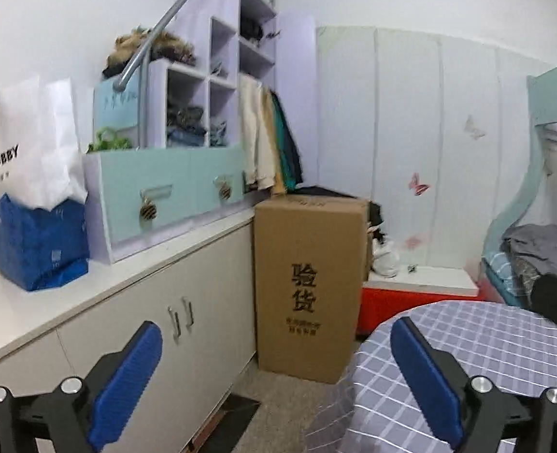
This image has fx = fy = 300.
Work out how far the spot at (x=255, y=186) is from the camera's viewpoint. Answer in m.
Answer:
roughly 1.380 meters
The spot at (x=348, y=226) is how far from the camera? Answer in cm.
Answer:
roughly 108.4 centimeters
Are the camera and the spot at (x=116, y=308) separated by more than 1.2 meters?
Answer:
no
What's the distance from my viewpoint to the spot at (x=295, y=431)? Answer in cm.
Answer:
roughly 98.3 centimeters
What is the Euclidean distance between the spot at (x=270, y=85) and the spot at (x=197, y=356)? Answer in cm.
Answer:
roughly 150.2 centimeters
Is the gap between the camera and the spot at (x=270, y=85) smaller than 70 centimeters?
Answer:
no
